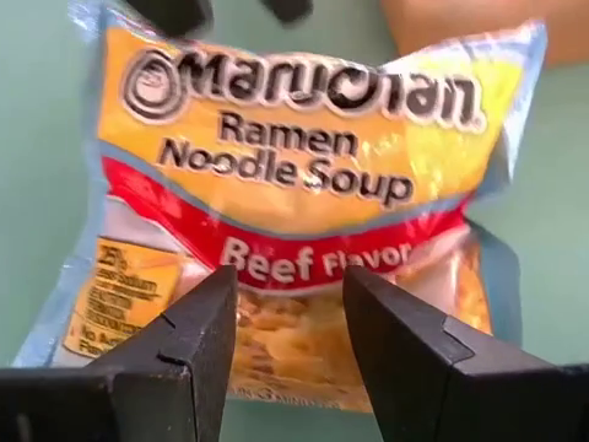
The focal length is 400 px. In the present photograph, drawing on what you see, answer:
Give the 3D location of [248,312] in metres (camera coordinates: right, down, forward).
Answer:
(-0.013, 0.025, 0.109)

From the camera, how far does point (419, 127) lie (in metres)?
0.11

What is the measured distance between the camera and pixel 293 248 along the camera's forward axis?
0.11 meters

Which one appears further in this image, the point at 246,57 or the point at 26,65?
the point at 26,65

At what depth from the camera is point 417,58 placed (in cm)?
10.7

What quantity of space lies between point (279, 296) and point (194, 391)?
0.171 ft

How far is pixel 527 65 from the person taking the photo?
0.11m

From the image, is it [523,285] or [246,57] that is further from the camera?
[523,285]

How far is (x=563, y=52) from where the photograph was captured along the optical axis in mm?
173

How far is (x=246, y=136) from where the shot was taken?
106 millimetres

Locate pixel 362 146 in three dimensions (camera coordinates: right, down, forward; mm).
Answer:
(17, -19, 105)

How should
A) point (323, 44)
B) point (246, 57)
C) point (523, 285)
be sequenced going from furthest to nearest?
1. point (323, 44)
2. point (523, 285)
3. point (246, 57)

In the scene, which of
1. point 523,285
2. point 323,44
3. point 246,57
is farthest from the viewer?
point 323,44

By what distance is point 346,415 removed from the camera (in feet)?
0.40

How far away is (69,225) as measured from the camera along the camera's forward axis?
0.16 meters

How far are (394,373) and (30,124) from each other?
0.664 feet

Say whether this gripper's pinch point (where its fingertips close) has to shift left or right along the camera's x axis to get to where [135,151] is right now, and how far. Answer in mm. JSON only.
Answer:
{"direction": "left", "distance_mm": 45}

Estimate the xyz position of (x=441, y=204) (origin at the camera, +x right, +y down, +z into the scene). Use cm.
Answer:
(3.8, -0.4, 10.8)

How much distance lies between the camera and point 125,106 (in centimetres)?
10.7

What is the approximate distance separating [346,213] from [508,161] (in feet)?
0.16

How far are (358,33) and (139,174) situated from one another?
0.14 metres

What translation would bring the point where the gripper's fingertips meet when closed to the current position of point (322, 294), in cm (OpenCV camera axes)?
(0.6, 0.1, 0.0)

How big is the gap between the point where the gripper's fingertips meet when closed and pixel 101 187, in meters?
0.07

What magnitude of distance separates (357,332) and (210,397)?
4.0 centimetres

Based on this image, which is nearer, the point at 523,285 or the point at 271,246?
the point at 271,246

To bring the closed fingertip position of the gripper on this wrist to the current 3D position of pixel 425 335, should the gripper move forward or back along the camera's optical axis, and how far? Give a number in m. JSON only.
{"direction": "back", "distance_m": 0.039}

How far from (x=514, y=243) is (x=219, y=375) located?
0.377 ft
